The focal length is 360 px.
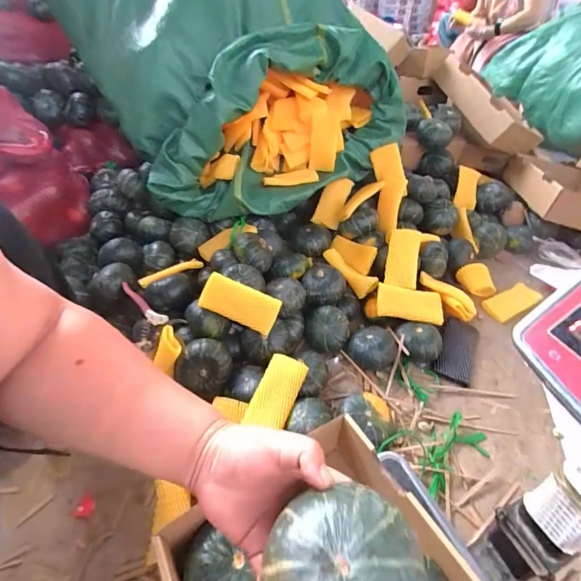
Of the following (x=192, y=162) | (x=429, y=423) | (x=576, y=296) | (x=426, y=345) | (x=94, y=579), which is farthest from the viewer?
(x=192, y=162)

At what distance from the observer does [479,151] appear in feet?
3.725

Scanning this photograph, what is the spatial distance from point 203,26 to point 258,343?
70.7cm

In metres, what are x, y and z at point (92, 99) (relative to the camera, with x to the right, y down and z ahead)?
(-0.593, -0.575, 1.069)

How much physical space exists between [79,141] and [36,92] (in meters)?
0.179

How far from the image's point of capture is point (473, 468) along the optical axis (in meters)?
0.602

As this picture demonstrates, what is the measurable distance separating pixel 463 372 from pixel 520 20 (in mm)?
1879

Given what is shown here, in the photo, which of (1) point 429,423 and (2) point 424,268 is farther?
(2) point 424,268

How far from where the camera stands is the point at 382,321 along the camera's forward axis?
0.786 meters

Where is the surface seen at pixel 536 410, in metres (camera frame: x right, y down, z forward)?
(0.461, 0.224, 0.681)

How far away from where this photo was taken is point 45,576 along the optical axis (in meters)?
0.516

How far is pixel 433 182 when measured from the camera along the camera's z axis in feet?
3.221

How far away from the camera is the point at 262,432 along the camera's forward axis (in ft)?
0.908

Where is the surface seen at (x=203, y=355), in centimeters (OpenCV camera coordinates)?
(-15.2, 11.3, 64.7)

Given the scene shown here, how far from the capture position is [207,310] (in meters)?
0.689

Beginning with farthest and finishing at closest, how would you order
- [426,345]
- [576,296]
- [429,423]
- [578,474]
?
[426,345] → [429,423] → [578,474] → [576,296]

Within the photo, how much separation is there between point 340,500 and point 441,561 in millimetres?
249

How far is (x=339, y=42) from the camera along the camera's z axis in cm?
81.2

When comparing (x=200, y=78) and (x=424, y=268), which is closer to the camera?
(x=200, y=78)

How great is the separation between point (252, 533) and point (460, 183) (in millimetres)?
1036

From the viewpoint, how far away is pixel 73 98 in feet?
3.525

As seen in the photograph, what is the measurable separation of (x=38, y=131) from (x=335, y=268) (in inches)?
29.81

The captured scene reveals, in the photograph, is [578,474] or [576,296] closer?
[576,296]
